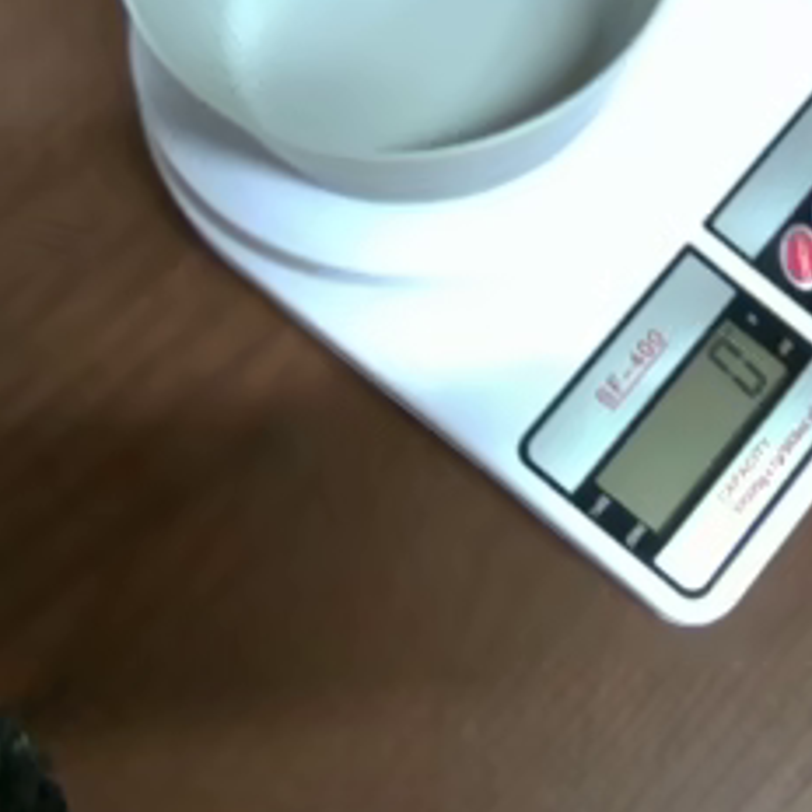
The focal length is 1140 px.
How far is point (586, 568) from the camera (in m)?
0.28
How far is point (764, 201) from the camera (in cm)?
28.3
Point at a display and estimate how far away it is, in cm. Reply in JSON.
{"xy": [719, 397], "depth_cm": 27.2}
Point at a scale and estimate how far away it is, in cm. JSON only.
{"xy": [649, 320], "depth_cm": 27.3}
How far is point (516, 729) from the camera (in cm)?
26.7
